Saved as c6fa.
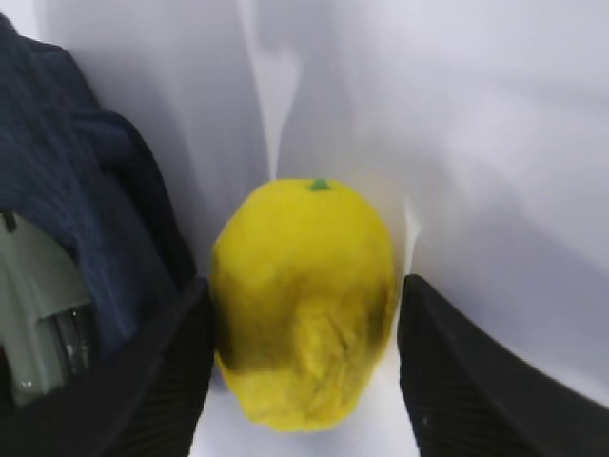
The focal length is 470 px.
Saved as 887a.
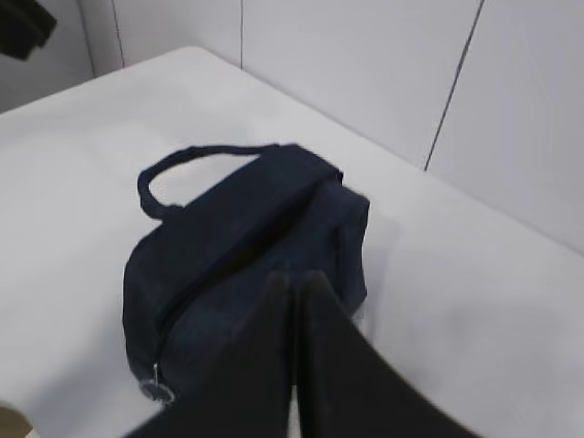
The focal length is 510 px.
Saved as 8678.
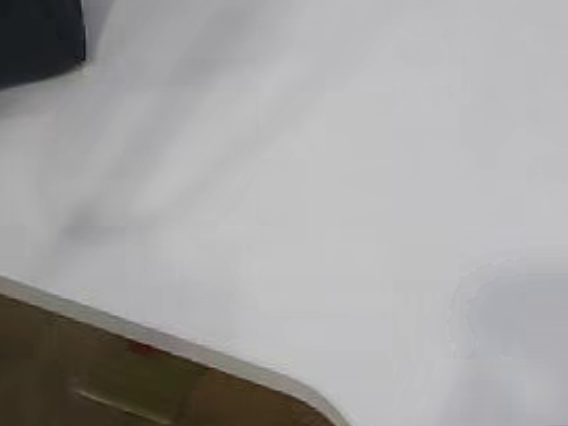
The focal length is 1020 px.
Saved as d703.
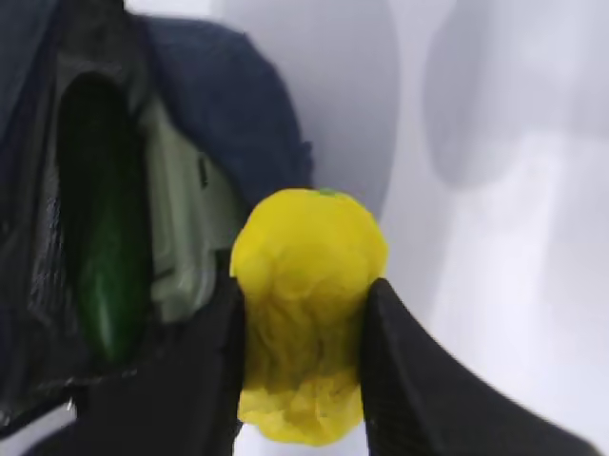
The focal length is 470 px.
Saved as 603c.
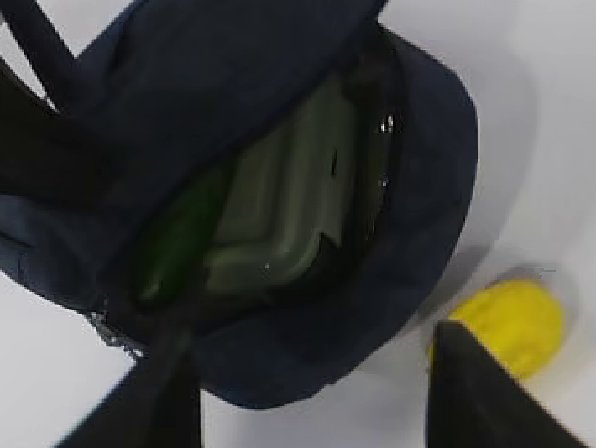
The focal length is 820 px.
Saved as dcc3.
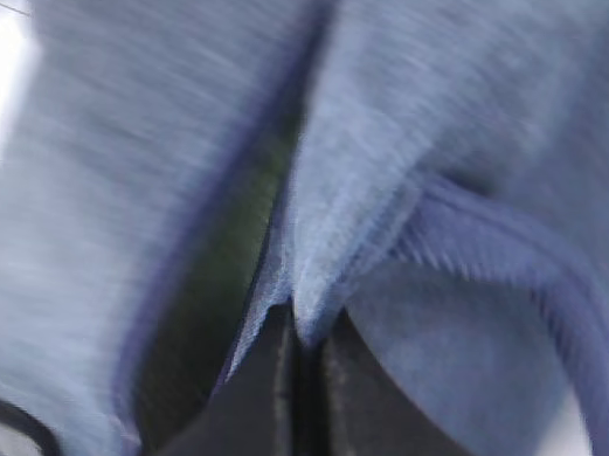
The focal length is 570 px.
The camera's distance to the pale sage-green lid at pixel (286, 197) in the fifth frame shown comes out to 41 cm.
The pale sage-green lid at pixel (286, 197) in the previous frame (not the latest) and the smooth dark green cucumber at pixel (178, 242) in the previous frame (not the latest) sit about 6 cm from each other.
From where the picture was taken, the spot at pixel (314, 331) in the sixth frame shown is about 10 cm away.
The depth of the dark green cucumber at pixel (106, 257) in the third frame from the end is 24 cm.
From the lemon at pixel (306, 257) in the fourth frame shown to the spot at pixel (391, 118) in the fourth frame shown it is 15 cm.
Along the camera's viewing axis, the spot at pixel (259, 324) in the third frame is 36 cm out.
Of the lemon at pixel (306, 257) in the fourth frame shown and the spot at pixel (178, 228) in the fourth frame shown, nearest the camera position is the lemon at pixel (306, 257) in the fourth frame shown.
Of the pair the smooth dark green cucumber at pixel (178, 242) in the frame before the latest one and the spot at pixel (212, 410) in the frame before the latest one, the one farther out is the spot at pixel (212, 410) in the frame before the latest one.
